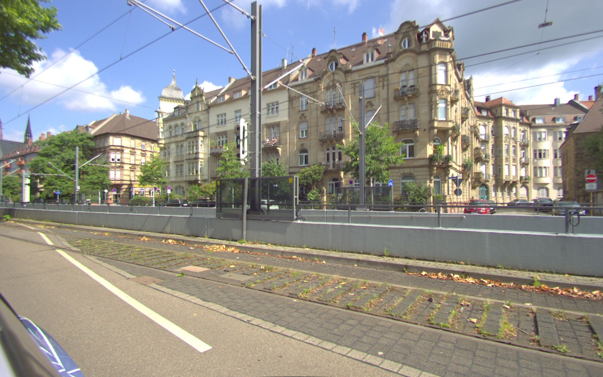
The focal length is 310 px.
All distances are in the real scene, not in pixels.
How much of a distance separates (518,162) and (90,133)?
94.8 metres

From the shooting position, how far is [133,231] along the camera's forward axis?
41.8ft

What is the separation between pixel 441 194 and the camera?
30102 mm

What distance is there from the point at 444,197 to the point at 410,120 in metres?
8.29

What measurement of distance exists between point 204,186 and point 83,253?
4354cm

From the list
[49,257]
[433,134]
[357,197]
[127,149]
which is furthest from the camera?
[127,149]

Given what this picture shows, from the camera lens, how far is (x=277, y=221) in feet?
28.0

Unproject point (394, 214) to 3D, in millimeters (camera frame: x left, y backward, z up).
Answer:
(-4554, -14628, -1242)

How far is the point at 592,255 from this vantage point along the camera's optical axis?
4927mm

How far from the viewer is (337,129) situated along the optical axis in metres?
37.9

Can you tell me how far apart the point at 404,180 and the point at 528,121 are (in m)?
49.9

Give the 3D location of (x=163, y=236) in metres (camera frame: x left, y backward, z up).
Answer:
(4.79, -11.25, -1.71)

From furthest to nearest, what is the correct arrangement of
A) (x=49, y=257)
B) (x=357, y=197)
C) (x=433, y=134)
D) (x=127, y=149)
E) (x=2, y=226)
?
(x=127, y=149) > (x=433, y=134) > (x=2, y=226) > (x=357, y=197) > (x=49, y=257)

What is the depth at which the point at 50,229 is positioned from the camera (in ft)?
52.5

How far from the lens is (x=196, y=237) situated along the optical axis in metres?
10.4

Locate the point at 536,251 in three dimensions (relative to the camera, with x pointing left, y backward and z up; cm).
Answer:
(-408, -532, -106)

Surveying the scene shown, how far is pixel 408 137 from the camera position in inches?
1295

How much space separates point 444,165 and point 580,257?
28.7 m

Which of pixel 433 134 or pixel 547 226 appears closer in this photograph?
pixel 547 226

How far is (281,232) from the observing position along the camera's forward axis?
8371 mm

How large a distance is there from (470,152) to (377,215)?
138 ft

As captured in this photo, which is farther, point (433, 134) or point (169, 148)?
point (169, 148)
